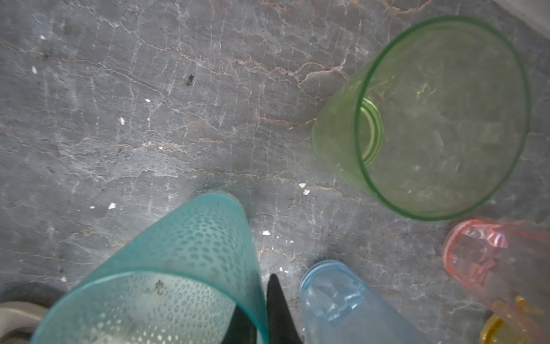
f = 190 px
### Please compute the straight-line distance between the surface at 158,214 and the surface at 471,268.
about 279 mm

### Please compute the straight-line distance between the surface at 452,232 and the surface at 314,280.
about 147 mm

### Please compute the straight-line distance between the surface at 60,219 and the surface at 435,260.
about 359 mm

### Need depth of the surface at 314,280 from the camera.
about 181 mm

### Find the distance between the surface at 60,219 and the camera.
about 166 mm

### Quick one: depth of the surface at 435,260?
about 198 mm

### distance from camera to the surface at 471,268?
about 168 mm

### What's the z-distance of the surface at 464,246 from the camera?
about 177 mm

